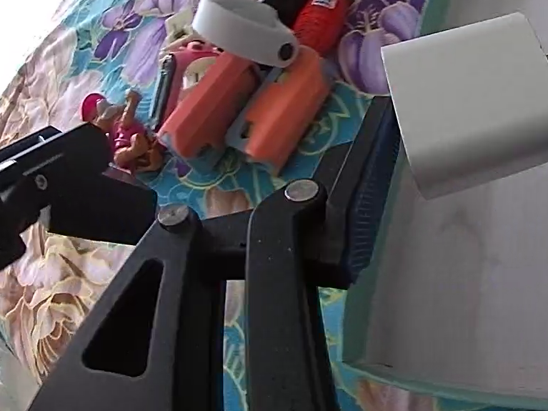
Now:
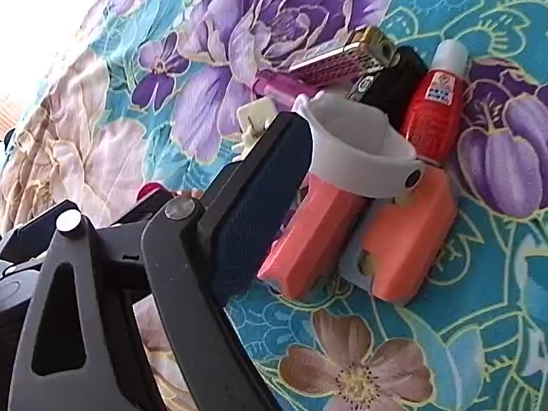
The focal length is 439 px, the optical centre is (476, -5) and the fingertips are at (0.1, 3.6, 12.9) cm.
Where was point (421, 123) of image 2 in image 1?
[306, 22]
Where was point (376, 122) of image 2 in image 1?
[266, 13]
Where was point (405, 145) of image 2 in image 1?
[285, 29]
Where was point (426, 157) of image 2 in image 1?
[306, 46]
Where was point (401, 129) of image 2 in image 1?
[290, 26]
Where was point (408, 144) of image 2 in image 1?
[288, 30]
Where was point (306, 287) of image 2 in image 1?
[192, 146]
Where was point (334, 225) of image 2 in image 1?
[222, 92]
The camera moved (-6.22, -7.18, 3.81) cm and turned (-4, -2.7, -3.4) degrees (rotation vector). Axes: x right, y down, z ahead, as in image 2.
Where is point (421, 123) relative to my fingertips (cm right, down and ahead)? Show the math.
In image 1: (306, 22)
Lens distortion: small
Corrected for the turn = (306, 22) rotated by (4, 2.7, 3.4) degrees = (329, -18)
Disparity in y = -18 − 123 = -141 px
Pixels from centre = -18 − (-5) = -13 px
Depth = (focal length × move down − pixels from centre × move ahead) / disparity = (439 × (-7.18) − (-13) × 3.81) / (-141) = (-3152.02 − (-49.53)) / (-141) = -3102.49 / (-141) = 22.0 cm
Right of the camera ≈ -2.9 cm
Down from the camera ≈ 6.6 cm
Offset = (right, down, depth) − fingertips = (-2.9, 6.6, 22.0) − (0.1, 3.6, 12.9) = (-3.0, 3.0, 9.1) cm
Between the fingers? no
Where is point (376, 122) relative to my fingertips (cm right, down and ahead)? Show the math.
In image 1: (266, 13)
Lens distortion: large, but it mostly cancels out here
Corrected for the turn = (266, 13) rotated by (4, 2.7, 3.4) degrees = (291, -29)
Disparity in y = -29 − 122 = -151 px
Pixels from centre = -29 − (-5) = -24 px
Depth = (focal length × move down − pixels from centre × move ahead) / disparity = (439 × (-7.18) − (-24) × 3.81) / (-151) = (-3152.02 − (-91.44)) / (-151) = -3060.58 / (-151) = 20.3 cm
Right of the camera ≈ -4.8 cm
Down from the camera ≈ 6.2 cm
Offset = (right, down, depth) − fingertips = (-4.8, 6.2, 20.3) − (0.1, 3.6, 12.9) = (-4.9, 2.6, 7.4) cm
Between the fingers? no
